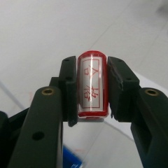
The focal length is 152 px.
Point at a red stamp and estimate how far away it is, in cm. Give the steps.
Position in the image: (92, 85)
Edge pixels: (91, 50), (93, 117)
Apparent size = sqrt((93 - 91)**2 + (117 - 50)**2) = 67 px
Real size ~ 4.7 cm
Depth = focal length * real size / apparent size = 152 * 4.7 / 67 = 10.7 cm
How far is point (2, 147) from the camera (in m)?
0.059
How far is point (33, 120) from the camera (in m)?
0.061
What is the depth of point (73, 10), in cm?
32.6
